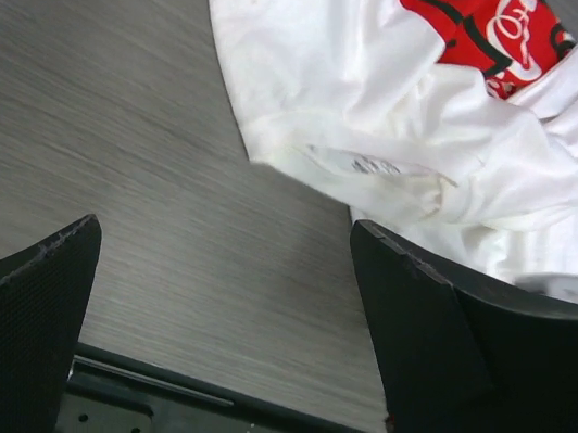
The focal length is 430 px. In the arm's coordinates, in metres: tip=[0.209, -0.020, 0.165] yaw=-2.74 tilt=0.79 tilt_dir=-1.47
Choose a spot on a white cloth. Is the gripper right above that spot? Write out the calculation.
White cloth: pixel (348, 104)
Spot straight below the gripper: (167, 172)
Gap right in the picture: about 0.132 m
Gap up in the picture: about 0.047 m
Picture right, in the arm's axes = (cos(yaw), sin(yaw)) = (cos(-2.74), sin(-2.74)) = (-0.920, -0.391)
Picture up, in the arm's axes = (-sin(yaw), cos(yaw)) = (0.391, -0.920)
Move = gap right * picture right + gap up * picture up = 0.132 * (-0.920, -0.391) + 0.047 * (0.391, -0.920) = (-0.103, -0.095) m
New position = tip + move = (0.209, -0.020) + (-0.103, -0.095) = (0.106, -0.115) m
Length of the move = sqrt((-0.103)^2 + (-0.095)^2) = 0.140 m
Lined up (within 0.02 m)? 0.140 >= 0.02, so no
